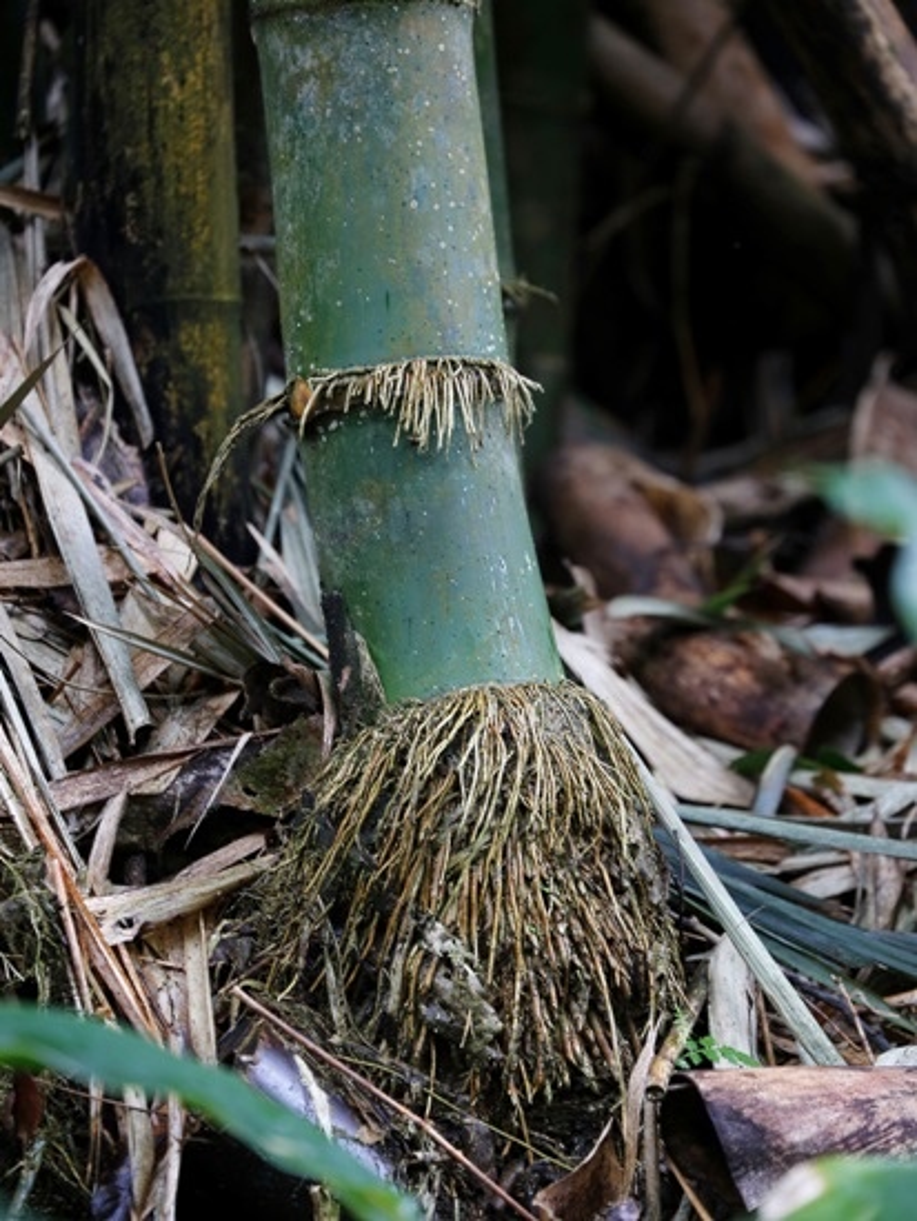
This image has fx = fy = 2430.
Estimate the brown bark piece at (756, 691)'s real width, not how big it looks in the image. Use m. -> 0.07
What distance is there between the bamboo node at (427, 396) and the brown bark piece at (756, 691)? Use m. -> 0.51
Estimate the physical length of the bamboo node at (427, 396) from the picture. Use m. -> 0.10
